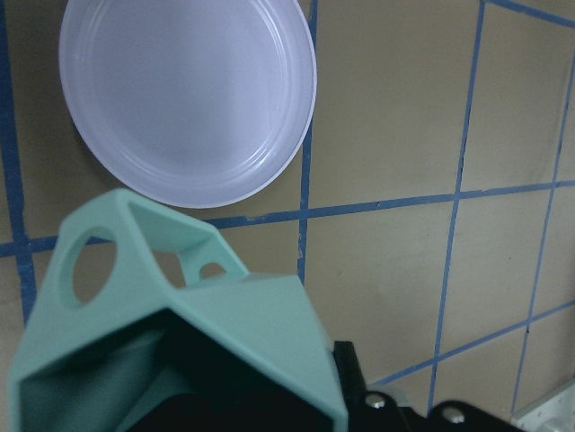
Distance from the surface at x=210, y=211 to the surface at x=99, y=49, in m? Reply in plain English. Approximately 0.151 m.
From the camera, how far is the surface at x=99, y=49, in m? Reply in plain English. Around 0.287 m.
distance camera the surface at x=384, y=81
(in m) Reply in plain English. 0.441 m.
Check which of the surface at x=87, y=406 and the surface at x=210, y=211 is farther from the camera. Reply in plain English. The surface at x=210, y=211 is further away.
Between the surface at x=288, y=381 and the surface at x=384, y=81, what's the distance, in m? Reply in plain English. About 0.396 m, straight-line.
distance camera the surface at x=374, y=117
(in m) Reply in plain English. It's 0.446 m away.
